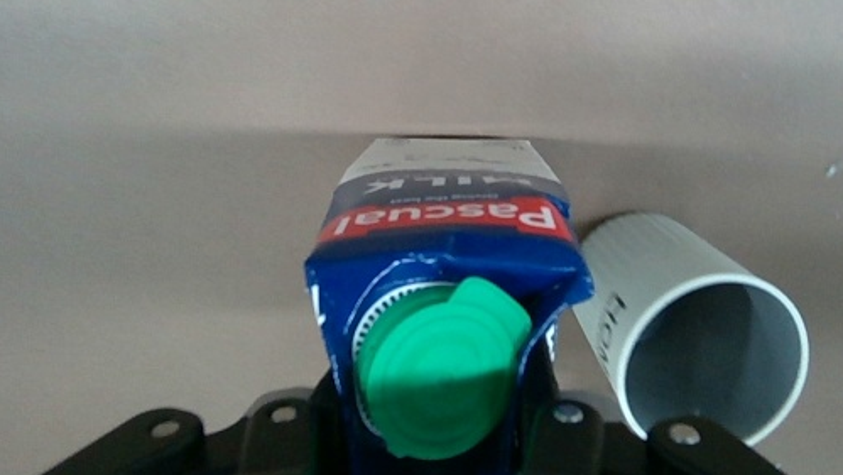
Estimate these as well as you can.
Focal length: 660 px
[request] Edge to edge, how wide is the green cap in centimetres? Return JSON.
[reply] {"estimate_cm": 3.5}
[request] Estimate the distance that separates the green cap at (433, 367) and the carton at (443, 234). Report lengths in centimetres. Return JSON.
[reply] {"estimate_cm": 2.6}
